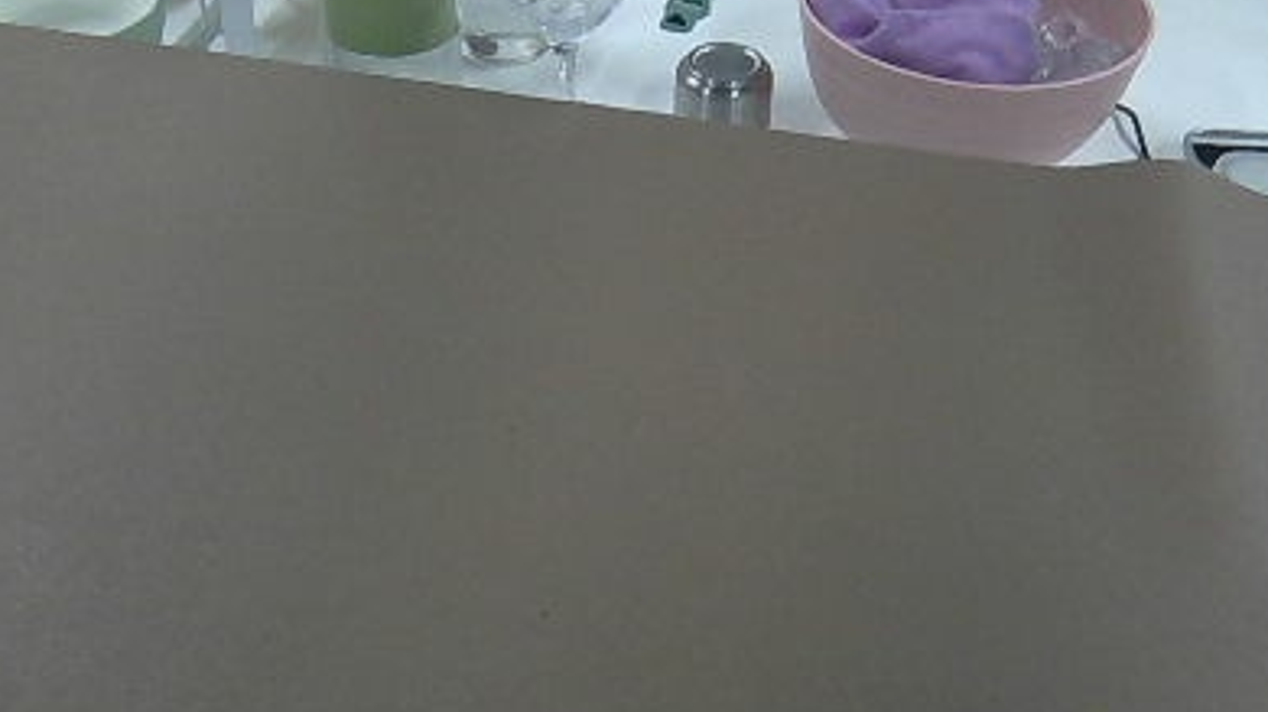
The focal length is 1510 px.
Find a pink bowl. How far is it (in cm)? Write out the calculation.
Position in the image: (889, 105)
Endpoints: (802, 19), (1138, 61)
Size in pixels = √((1138 − 802)² + (61 − 19)²) = 339 px
True size ≈ 18.6 cm
Depth = focal length × true size / size in pixels = 1510 × 18.6 / 339 = 82.8 cm
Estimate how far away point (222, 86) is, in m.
0.73
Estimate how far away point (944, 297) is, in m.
0.63
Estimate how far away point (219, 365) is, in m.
0.58
